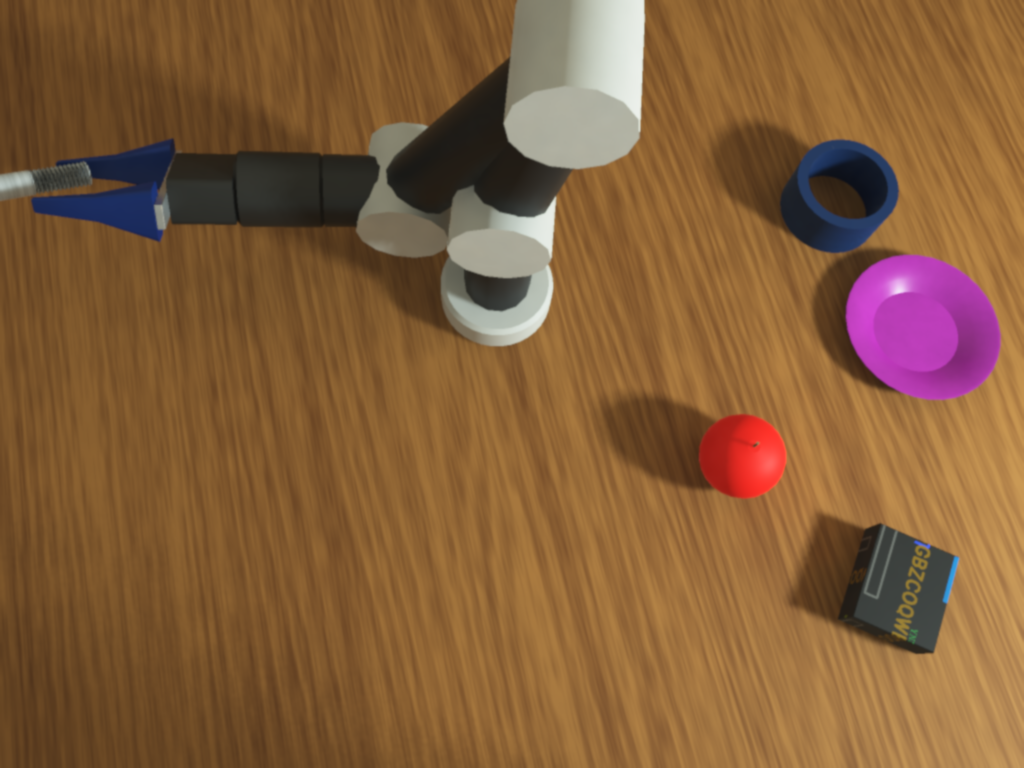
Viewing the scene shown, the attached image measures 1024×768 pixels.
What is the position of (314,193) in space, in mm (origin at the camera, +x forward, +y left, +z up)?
(698, 158, 152)

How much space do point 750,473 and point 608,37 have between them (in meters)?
0.382

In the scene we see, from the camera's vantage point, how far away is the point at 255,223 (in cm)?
71.0

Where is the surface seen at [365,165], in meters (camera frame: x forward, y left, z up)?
(0.708, 0.119, 0.177)

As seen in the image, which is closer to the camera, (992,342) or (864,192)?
(992,342)

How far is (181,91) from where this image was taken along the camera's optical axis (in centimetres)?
87.1

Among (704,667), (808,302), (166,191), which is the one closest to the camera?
(166,191)

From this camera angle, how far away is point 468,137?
1.890ft

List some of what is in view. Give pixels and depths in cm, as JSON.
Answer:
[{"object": "plate", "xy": [923, 327], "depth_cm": 82.7}]

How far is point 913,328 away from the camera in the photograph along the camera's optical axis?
0.826 meters

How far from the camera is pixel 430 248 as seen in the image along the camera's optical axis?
74.4 cm

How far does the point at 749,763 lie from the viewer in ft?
2.293

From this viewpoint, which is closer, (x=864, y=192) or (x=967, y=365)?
(x=967, y=365)

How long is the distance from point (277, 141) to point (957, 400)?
2.274ft

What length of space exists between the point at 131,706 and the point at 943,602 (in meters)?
0.659

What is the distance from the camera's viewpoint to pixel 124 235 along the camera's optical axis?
0.818 meters

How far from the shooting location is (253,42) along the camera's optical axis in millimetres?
895

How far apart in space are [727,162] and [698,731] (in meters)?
0.537
